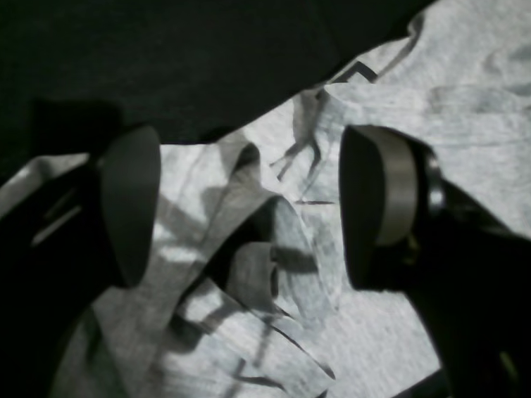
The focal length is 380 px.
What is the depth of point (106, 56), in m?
0.21
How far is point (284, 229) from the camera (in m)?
0.19
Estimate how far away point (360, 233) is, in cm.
8.8
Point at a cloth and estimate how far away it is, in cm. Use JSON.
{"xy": [277, 349], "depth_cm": 18.9}
